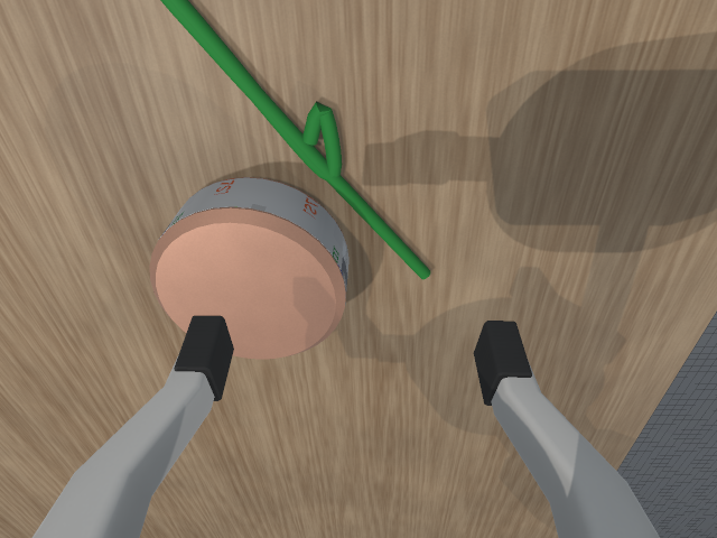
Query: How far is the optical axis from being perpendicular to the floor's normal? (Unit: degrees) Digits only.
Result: 53
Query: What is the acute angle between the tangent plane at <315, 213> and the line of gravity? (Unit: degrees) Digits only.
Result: 0
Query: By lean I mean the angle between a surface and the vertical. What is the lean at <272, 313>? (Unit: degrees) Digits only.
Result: 90
